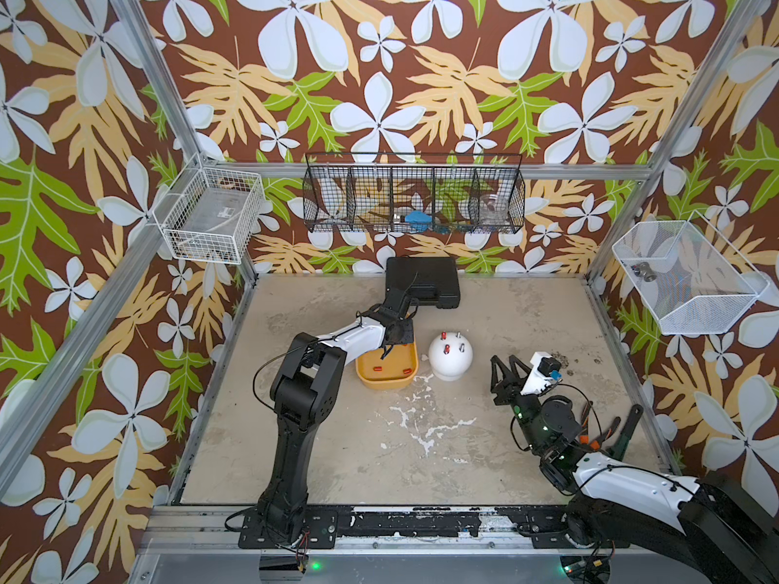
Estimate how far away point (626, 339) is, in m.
1.094
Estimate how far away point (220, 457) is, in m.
0.859
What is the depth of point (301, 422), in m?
0.569
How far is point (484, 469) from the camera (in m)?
0.840
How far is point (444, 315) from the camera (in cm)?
111.5
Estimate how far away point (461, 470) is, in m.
0.837
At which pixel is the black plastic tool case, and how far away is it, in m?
(409, 280), 1.158 m
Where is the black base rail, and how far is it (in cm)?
(321, 527), 75.4 cm
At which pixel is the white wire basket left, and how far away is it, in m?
(221, 224), 0.834 m
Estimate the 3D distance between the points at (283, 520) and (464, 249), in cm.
89.7
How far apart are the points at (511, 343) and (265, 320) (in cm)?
75.4
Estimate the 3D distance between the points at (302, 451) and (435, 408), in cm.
40.6
